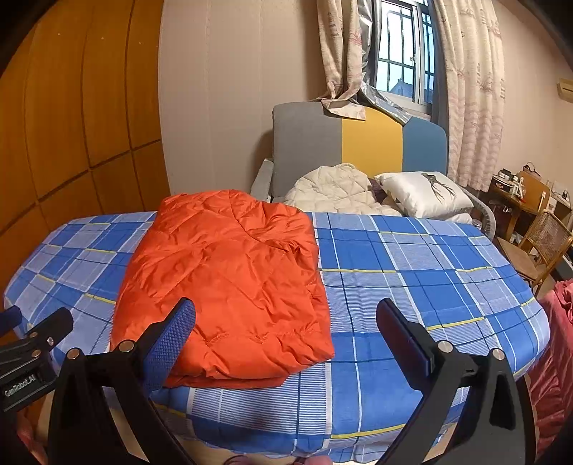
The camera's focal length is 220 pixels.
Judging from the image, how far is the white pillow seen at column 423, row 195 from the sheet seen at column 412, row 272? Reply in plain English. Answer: About 599mm.
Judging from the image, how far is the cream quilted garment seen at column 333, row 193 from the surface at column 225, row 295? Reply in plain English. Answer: About 896mm.
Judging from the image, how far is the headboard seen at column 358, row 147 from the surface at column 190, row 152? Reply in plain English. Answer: About 1248mm.
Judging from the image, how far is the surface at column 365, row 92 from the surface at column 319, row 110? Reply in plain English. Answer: About 351mm.
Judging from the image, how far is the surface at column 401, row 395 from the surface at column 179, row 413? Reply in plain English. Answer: About 298mm.
